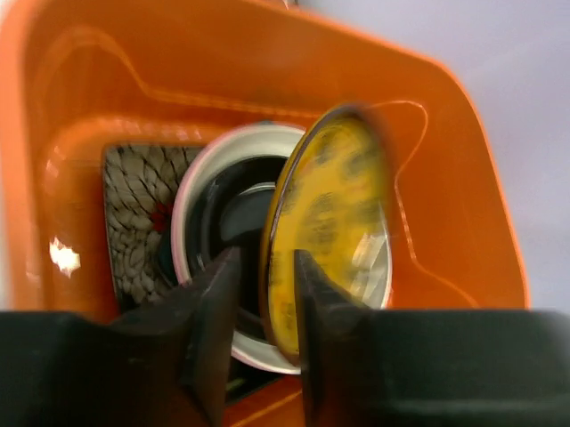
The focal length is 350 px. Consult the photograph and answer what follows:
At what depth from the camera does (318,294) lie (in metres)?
0.098

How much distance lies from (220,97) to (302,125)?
0.102 m

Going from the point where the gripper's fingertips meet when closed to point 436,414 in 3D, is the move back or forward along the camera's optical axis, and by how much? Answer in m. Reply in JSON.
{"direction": "back", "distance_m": 0.112}

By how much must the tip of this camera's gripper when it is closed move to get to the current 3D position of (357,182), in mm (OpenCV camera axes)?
(56, -39, 75)

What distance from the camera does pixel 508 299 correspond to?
330 millimetres

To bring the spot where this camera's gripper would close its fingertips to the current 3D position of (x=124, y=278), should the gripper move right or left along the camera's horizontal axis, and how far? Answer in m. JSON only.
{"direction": "left", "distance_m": 0.093}

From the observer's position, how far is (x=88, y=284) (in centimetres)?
22.9

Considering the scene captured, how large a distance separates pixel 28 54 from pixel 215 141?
0.133 metres

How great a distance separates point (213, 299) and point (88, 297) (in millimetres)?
165

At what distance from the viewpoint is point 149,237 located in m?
0.241

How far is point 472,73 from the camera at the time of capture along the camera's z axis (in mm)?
412

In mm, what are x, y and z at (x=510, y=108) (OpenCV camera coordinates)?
(268, -124, 398)

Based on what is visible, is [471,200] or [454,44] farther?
[454,44]

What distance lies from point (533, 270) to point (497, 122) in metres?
0.194

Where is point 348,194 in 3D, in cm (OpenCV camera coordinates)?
(4.4, -1.4, 22.0)

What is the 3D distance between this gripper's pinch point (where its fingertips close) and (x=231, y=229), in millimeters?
110

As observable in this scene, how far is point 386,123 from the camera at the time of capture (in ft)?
1.262

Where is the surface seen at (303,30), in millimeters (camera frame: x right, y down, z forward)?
(17, -125, 232)

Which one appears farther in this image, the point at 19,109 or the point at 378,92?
the point at 378,92

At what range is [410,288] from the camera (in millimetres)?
412

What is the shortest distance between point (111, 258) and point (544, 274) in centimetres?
48.9

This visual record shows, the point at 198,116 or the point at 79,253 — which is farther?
the point at 198,116

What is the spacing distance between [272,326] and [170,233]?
4.52 inches

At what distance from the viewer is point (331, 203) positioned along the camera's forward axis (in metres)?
0.210

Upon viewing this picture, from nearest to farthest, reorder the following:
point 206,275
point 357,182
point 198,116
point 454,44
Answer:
point 206,275
point 357,182
point 198,116
point 454,44

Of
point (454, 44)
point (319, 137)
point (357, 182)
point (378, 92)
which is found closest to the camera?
point (319, 137)

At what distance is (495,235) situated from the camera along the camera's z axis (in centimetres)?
34.3
